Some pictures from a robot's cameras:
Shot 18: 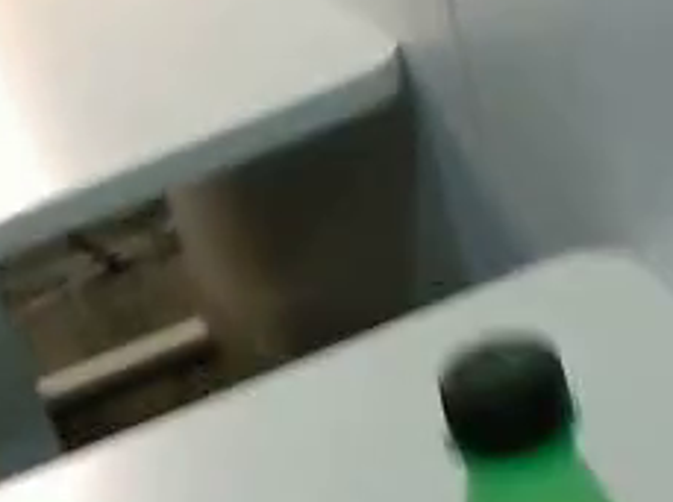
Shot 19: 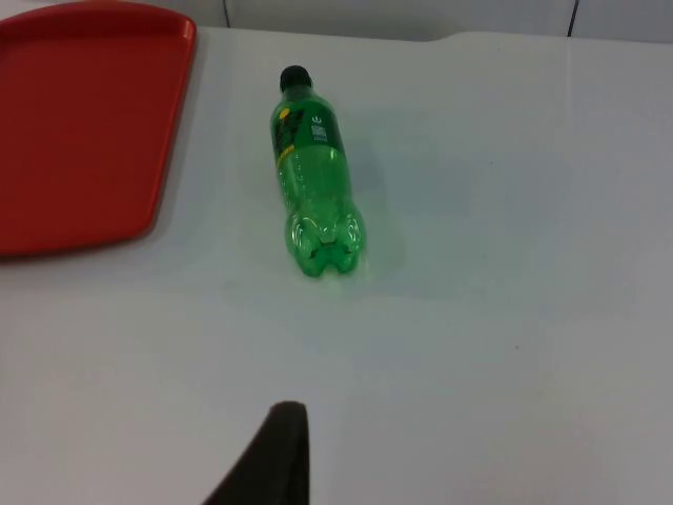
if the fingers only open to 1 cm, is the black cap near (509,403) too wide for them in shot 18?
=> yes
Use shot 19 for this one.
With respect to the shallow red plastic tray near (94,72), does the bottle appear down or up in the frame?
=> down
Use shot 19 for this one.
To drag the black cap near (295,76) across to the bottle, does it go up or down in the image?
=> down
